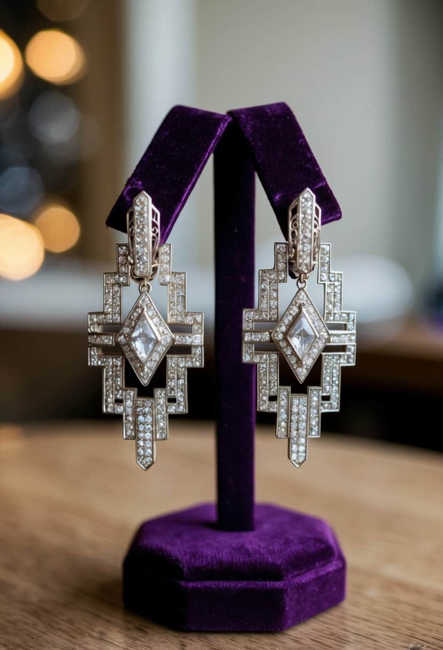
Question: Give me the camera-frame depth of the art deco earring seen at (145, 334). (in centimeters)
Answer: 22.3

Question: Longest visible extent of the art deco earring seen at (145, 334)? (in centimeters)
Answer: 6.1

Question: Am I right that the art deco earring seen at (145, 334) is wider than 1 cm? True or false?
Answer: true

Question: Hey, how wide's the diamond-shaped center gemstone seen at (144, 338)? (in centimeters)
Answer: 0.6

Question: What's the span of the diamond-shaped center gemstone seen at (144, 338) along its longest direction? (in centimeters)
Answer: 1.1

